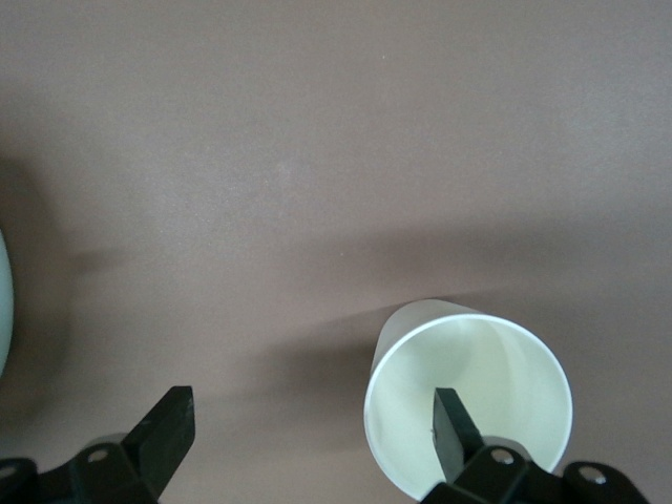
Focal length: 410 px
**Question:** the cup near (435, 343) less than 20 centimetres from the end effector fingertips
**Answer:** yep

